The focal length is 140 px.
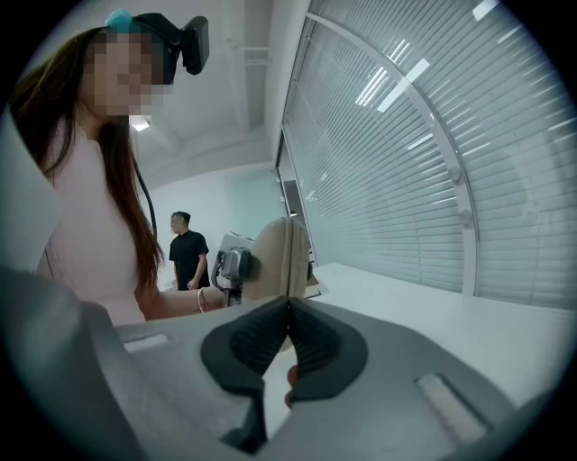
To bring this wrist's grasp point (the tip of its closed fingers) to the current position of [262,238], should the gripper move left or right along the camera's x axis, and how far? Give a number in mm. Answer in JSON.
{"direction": "left", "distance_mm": 22}

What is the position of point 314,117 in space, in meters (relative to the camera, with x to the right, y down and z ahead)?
(0.169, -0.761, 0.764)

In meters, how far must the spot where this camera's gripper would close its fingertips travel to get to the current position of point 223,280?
0.136

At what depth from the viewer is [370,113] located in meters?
0.366

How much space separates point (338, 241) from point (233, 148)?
2719 mm

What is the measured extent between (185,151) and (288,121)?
7.886 ft

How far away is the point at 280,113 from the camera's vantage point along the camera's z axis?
132.6 cm

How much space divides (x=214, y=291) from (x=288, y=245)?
226 mm

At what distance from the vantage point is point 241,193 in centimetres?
236.7

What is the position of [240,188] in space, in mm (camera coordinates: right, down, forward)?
(-904, -747, 2369)

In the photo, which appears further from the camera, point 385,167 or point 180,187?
point 180,187

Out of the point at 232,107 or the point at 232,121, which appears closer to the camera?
the point at 232,107

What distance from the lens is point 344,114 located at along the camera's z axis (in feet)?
1.630

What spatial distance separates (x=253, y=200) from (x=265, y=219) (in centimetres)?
41.0

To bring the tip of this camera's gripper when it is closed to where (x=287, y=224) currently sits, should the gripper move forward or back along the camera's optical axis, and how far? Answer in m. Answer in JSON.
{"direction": "forward", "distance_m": 0.042}

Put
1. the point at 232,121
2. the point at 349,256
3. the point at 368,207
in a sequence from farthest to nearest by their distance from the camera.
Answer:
the point at 232,121 → the point at 349,256 → the point at 368,207

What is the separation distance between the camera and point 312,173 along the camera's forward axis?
3.395 feet

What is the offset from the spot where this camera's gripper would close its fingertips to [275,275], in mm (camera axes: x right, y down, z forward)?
(-6, -9, 17)

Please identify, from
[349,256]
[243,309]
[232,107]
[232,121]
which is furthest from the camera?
[232,121]

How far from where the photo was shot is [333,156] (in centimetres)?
69.8

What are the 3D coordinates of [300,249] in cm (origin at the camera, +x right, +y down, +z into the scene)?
(1.2, 2.2, 13.9)

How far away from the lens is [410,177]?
1.030 feet

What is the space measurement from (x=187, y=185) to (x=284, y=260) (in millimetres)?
2992

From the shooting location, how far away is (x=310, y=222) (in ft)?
4.308

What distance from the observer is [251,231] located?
7.722ft

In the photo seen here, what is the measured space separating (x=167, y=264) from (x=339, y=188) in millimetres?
3064

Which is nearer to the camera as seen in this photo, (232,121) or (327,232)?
(327,232)
